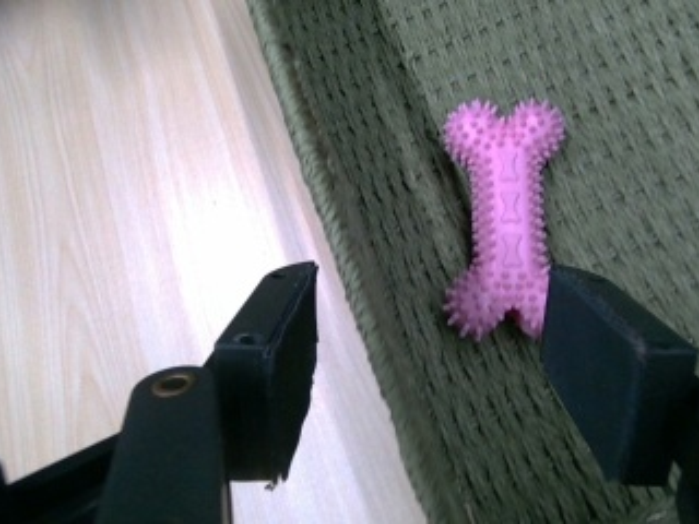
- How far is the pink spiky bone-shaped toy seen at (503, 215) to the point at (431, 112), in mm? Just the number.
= 85
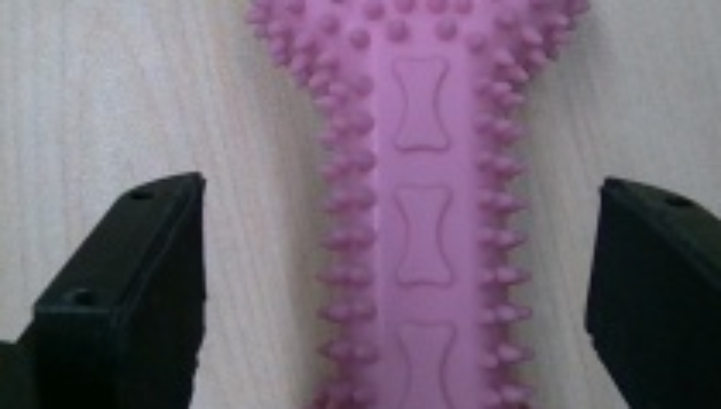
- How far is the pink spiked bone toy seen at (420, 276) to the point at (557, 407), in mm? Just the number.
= 44
